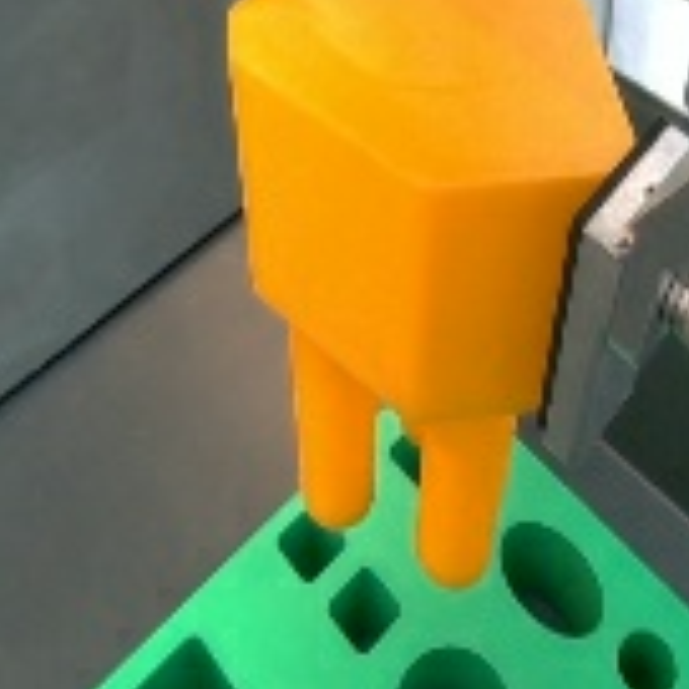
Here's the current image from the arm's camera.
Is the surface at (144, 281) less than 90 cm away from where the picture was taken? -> yes
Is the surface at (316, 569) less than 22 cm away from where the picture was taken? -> no
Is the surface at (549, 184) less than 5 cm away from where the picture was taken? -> no
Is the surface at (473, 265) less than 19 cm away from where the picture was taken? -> yes
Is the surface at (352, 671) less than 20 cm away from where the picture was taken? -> no
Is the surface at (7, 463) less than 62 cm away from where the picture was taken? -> yes
